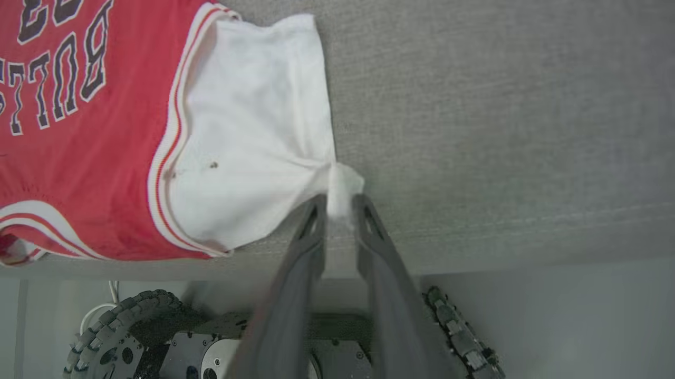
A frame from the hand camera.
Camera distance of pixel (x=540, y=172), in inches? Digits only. 4.2
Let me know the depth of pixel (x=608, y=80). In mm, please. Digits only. 97
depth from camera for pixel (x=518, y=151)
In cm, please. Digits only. 10.8
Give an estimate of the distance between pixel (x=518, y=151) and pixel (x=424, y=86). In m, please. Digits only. 0.049
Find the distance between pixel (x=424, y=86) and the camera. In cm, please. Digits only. 11.5
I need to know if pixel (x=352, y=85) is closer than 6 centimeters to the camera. No
